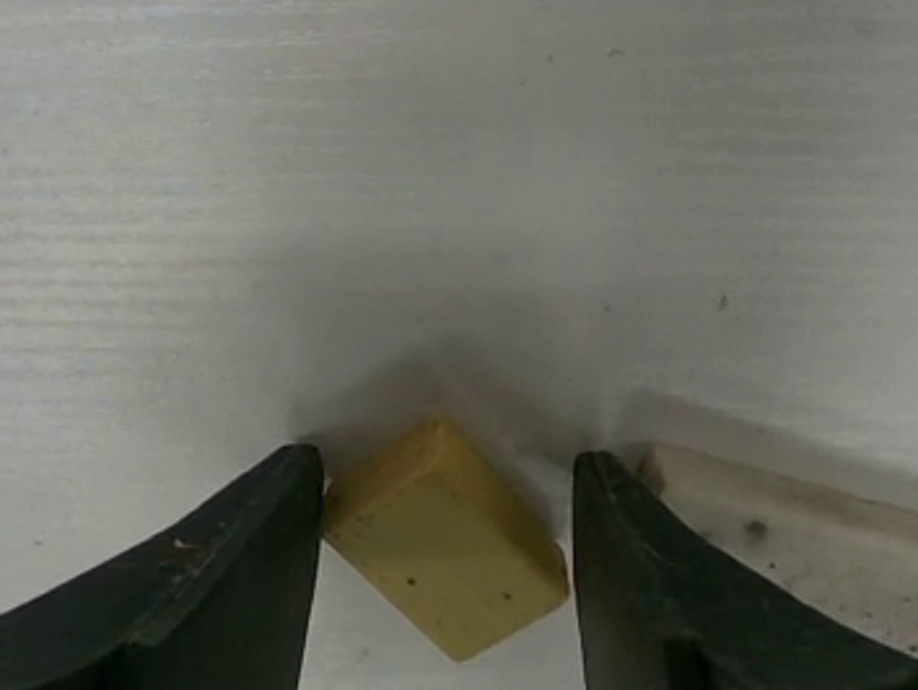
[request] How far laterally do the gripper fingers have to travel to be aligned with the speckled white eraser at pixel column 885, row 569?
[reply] Right 66 millimetres
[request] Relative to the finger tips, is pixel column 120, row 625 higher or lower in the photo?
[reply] Lower
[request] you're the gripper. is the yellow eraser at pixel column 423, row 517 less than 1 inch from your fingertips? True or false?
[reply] True
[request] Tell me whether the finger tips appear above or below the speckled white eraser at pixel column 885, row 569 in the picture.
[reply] Above
